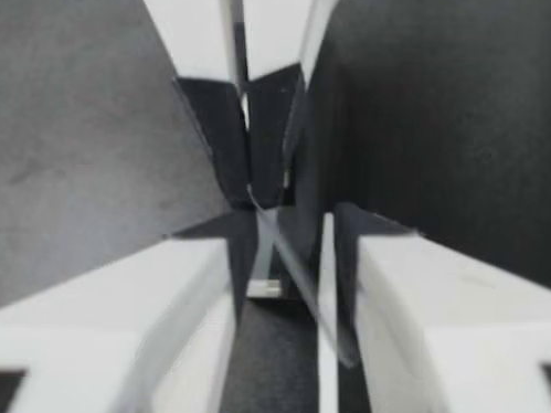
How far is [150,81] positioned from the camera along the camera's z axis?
0.453m

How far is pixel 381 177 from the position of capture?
1.323 feet

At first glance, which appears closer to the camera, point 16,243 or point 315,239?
point 315,239

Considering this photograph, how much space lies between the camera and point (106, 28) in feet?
1.548

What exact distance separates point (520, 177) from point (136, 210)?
0.734 feet

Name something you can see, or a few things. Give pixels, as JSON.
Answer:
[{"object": "tape", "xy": [296, 273]}]

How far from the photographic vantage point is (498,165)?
15.40 inches

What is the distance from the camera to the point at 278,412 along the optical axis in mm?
378

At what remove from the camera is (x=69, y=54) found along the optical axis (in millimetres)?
471

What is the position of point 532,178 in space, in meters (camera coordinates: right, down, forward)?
(0.141, -0.015, 0.385)

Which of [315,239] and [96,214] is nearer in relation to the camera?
[315,239]

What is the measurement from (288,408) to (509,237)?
15.0 cm

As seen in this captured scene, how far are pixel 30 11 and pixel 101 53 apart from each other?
6.7cm

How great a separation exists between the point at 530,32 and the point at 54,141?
299 mm

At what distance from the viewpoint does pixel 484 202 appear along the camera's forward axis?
0.386 metres

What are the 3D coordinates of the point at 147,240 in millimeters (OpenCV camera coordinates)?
(-77, 20, 421)

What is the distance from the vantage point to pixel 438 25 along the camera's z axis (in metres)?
0.425
